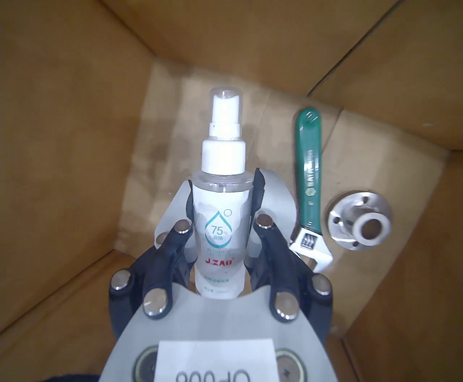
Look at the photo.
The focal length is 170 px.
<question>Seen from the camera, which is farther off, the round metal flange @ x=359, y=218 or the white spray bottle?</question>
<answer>round metal flange</answer>
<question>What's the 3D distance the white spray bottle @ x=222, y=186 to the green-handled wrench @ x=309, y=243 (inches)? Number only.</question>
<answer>4.6</answer>
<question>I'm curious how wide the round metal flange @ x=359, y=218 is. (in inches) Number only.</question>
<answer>2.1</answer>
